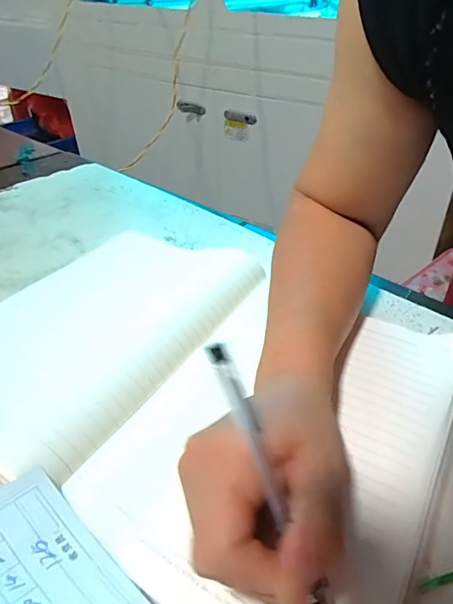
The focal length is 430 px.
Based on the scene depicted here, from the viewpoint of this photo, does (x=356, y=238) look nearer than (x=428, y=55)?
No

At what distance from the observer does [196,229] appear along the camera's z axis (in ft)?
1.652

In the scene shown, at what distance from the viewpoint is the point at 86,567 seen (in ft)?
0.715

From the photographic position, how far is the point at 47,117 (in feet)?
6.544

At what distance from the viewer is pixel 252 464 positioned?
0.596ft

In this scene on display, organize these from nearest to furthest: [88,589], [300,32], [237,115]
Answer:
[88,589] < [300,32] < [237,115]

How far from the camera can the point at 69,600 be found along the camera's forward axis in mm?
203

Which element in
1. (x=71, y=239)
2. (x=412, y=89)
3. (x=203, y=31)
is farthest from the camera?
(x=203, y=31)

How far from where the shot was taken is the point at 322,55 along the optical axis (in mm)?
997

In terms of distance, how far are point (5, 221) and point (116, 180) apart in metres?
0.154

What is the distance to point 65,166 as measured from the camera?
2.200 ft

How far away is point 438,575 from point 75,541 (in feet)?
0.612

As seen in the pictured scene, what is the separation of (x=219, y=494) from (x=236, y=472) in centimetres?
1.0

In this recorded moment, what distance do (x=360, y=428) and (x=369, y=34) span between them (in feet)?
0.785

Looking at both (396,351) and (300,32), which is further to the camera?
(300,32)

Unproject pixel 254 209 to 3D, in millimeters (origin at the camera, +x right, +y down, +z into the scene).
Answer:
(101, -311, 1413)

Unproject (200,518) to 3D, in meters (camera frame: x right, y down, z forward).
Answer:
(-0.009, 0.086, 0.176)

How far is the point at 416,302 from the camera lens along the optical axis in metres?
0.387

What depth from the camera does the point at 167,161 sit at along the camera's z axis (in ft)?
4.548

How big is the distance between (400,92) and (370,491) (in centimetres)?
23.7

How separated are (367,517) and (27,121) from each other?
2.349 metres

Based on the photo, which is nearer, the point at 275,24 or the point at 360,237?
the point at 360,237

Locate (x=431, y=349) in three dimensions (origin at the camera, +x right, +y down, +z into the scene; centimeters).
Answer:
(16.4, 3.7, 32.8)
